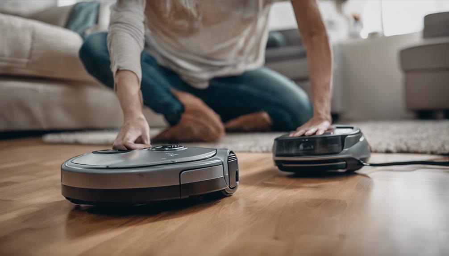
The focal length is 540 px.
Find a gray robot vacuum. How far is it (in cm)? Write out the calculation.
Position in the image: (148, 174)
Edges: (60, 181), (237, 169)
Size in pixels = √((237 − 60)² + (181 − 169)²) = 177 px
Real size ≈ 31.0 cm
Depth = focal length × real size ÷ size in pixels = 540 × 31.0 ÷ 177 = 94.6 cm
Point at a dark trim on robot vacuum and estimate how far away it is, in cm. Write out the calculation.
Position in the image: (140, 193)
Edges: (65, 197), (226, 186)
Size in pixels = √((226 − 65)² + (197 − 186)²) = 161 px
Real size ≈ 28.1 cm
Depth = focal length × real size ÷ size in pixels = 540 × 28.1 ÷ 161 = 94.2 cm
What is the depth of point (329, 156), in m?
1.15
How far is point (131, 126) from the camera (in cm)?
117.9
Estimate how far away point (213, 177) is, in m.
0.97
